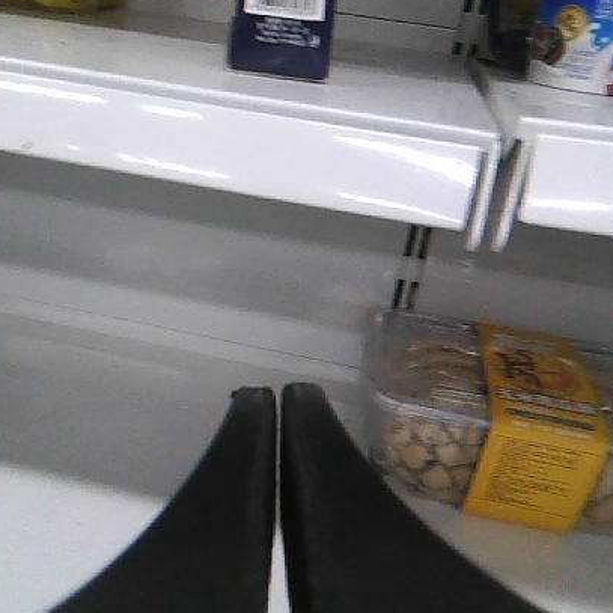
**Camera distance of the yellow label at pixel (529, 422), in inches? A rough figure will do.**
Depth: 18 inches.

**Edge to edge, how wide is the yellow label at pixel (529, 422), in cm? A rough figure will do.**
About 7 centimetres.

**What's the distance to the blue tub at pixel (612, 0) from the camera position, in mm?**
Looks like 337 millimetres.

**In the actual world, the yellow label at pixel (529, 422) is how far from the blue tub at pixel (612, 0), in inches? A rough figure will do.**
approx 10 inches

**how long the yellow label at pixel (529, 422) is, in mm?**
Roughly 145 millimetres.

